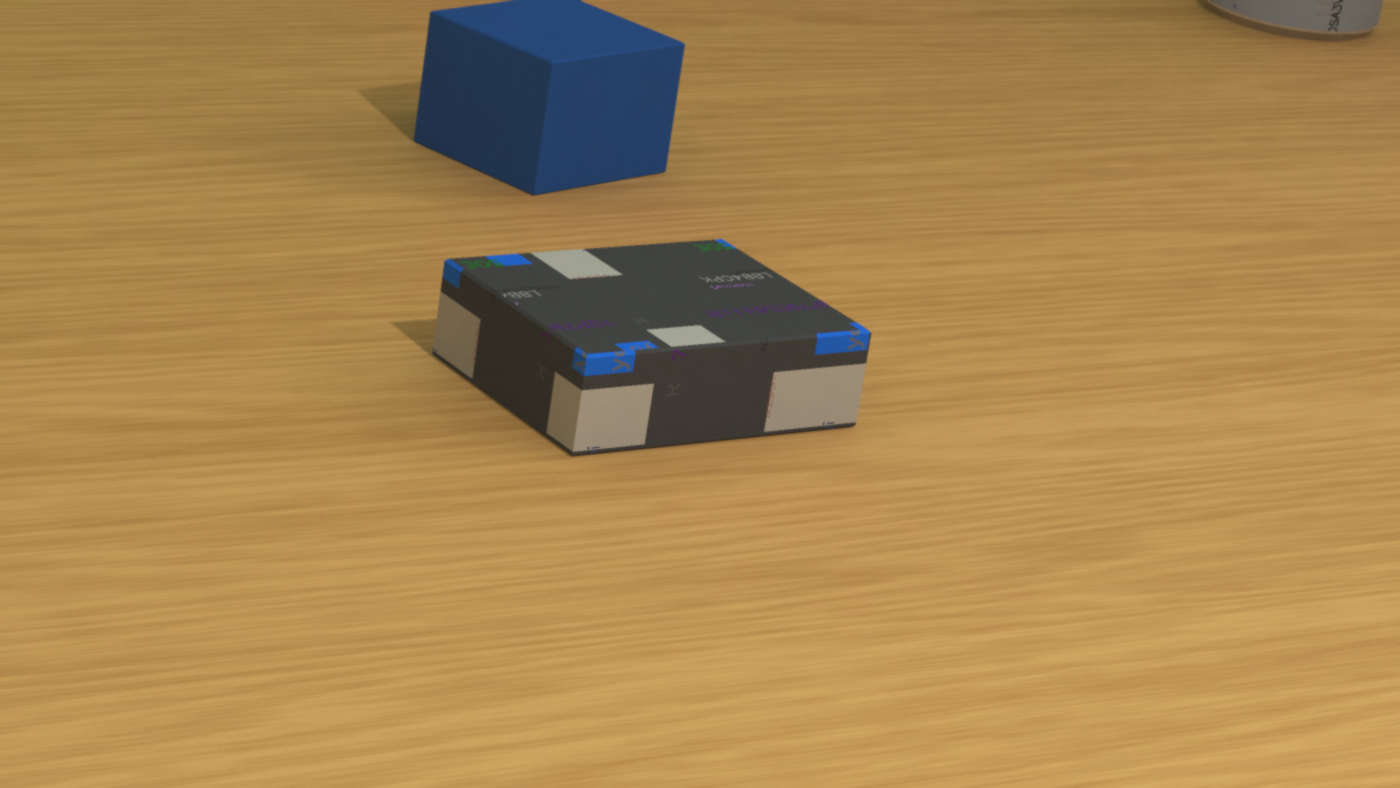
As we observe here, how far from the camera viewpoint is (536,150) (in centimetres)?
119.3

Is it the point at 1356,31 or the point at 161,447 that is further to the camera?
the point at 1356,31

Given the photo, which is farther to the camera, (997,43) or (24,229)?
(997,43)

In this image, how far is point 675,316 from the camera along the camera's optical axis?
1.037 metres

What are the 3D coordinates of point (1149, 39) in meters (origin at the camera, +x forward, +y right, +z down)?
(1.465, 0.159, -0.125)

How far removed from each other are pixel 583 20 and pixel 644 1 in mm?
188

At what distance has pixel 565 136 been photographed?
3.929 ft

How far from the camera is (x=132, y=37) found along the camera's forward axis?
1286mm

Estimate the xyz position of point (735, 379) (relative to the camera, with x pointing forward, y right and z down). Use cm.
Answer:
(103.1, 0.9, -0.4)

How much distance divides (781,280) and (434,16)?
0.615 ft

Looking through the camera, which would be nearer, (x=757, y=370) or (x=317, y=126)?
(x=757, y=370)

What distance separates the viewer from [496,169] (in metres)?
1.205

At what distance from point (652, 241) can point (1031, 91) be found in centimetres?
24.6

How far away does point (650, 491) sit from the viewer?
99.8cm

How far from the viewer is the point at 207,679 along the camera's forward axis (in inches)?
34.04

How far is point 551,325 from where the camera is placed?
1018 millimetres

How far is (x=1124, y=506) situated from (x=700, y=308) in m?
0.117
